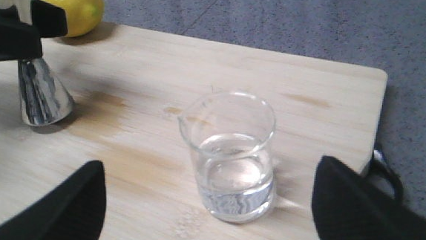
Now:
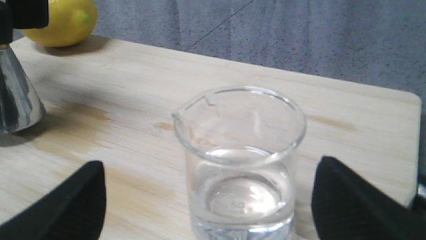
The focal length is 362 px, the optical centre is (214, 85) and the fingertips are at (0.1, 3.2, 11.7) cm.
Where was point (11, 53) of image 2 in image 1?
[42, 61]
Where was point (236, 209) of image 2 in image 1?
[229, 181]
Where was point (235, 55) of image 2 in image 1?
[231, 33]
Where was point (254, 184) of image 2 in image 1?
[242, 164]
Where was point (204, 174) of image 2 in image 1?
[205, 160]
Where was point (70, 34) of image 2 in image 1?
[81, 26]
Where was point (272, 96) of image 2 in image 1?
[253, 98]
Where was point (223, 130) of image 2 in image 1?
[217, 122]
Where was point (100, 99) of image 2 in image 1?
[117, 87]
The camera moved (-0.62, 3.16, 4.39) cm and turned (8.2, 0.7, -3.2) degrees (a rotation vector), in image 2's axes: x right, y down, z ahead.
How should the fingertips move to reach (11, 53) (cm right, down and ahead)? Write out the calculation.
In image 1: (42, 61)
Lens distortion: small
Without the rotation = (42, 61) rotated by (-8.2, -0.7, 3.2) degrees = (37, 103)
Disparity in y = 103 − 53 = 50 px
Pixels from centre = 103 − 85 = 18 px
Depth = (focal length × move down − pixels from centre × move ahead) / disparity = (362 × 3.16 − 18 × 4.39) / 50 = (1143.92 − 79.02) / 50 = 1064.9 / 50 = 21.3 cm
Right of the camera ≈ -11.8 cm
Down from the camera ≈ -1.8 cm
From the fingertips = (right, down, depth) − fingertips = (-11.8, -1.8, 21.3) − (0.1, 3.2, 11.7) = (-11.9, -5.0, 9.6) cm
Would the fingertips close on that exact spot? no
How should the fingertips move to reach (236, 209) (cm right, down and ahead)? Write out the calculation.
In image 1: (229, 181)
Lens distortion: small
Without the rotation = (229, 181) rotated by (-8.2, -0.7, 3.2) degrees = (218, 240)
Disparity in y = 240 − 209 = 31 px
Pixels from centre = 240 − 85 = 155 px
Depth = (focal length × move down − pixels from centre × move ahead) / disparity = (362 × 3.16 − 155 × 4.39) / 31 = (1143.92 − 680.45) / 31 = 463.47 / 31 = 15.0 cm
Right of the camera = (x − centre x) × depth / focal length = (236 − 214) × 15.0 / 362 = 0.9 cm
Down from the camera = (y − centre y) × depth / focal length = (209 − 85) × 15.0 / 362 = 5.1 cm
From the fingertips = (right, down, depth) − fingertips = (0.9, 5.1, 15.0) − (0.1, 3.2, 11.7) = (0.8, 1.9, 3.3) cm
Would the fingertips close on that exact spot? no
